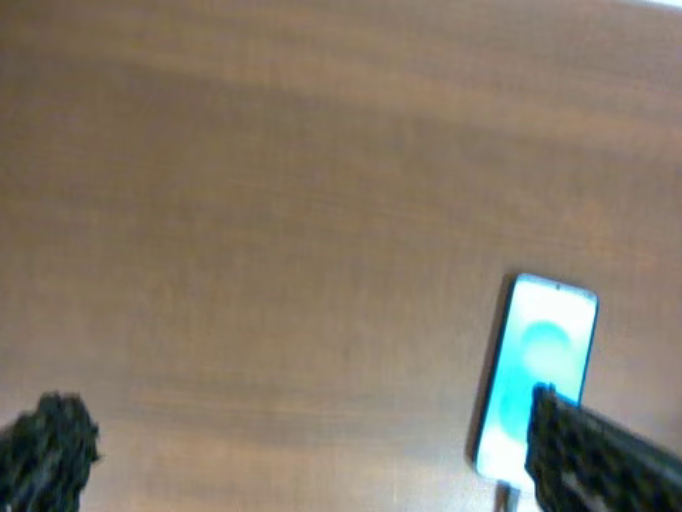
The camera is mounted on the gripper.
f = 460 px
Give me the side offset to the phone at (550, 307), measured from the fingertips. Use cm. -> right by 19.3 cm
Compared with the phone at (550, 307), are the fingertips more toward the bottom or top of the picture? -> bottom
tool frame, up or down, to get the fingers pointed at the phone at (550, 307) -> down
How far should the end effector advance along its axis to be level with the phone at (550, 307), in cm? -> 24.8 cm
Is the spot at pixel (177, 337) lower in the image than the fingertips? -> no
